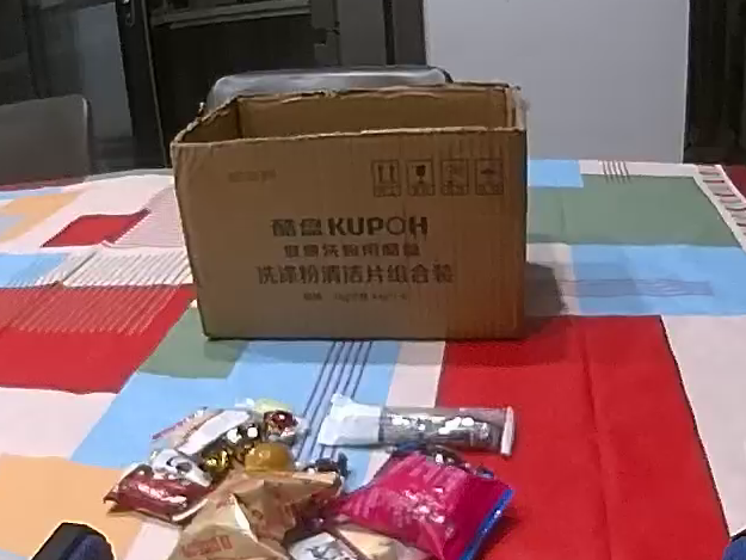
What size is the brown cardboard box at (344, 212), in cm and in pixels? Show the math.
True size: about 23.0 cm
Opposite edges: (181, 216), (525, 209)
Size in the image = sqrt((525 - 181)^2 + (216 - 209)^2) = 344 px
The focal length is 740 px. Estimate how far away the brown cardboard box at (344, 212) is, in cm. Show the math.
Distance = focal length * true size / size in the image = 740 * 23.0 / 344 = 49.5 cm
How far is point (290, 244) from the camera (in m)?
0.49
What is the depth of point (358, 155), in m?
0.45
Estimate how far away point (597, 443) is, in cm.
40.5
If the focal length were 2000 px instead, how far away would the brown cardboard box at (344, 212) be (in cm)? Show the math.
Distance = focal length * true size / size in the image = 2000 * 23.0 / 344 = 133.7 cm
